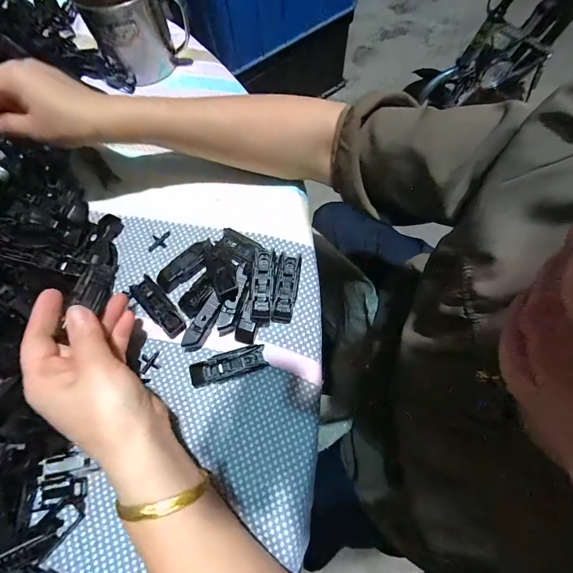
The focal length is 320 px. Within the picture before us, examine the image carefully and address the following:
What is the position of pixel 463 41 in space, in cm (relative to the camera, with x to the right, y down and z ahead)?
(86.4, -119.3, 154.3)

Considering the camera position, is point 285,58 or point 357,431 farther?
point 285,58

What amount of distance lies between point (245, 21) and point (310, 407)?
4.134 ft

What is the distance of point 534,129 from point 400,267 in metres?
0.356

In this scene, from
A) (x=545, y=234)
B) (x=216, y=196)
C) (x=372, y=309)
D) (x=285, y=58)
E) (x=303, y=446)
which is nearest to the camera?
(x=545, y=234)

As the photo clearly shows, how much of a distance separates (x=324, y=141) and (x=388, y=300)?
0.993 feet

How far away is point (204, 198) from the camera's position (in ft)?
1.144

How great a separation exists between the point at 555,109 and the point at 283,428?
28.4 cm

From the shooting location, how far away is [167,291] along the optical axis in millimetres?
310

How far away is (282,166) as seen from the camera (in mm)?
330

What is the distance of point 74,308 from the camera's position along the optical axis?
0.217 meters

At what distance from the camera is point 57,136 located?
27.5 centimetres

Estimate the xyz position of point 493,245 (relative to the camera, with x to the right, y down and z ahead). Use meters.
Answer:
(0.147, -0.029, 0.225)

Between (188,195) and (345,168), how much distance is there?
0.171m

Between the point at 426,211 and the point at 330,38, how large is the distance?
1.312 metres

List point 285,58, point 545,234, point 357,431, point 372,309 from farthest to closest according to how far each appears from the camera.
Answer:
point 285,58
point 372,309
point 357,431
point 545,234

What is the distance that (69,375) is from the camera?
0.200 meters

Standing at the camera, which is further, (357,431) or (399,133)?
(357,431)

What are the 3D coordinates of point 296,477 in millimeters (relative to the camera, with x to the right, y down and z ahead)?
(8, 154, 255)

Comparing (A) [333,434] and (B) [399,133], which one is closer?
(B) [399,133]

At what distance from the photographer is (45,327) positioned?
219mm

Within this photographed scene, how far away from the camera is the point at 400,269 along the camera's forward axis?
53.7 cm

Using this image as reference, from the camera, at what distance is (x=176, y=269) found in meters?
0.305
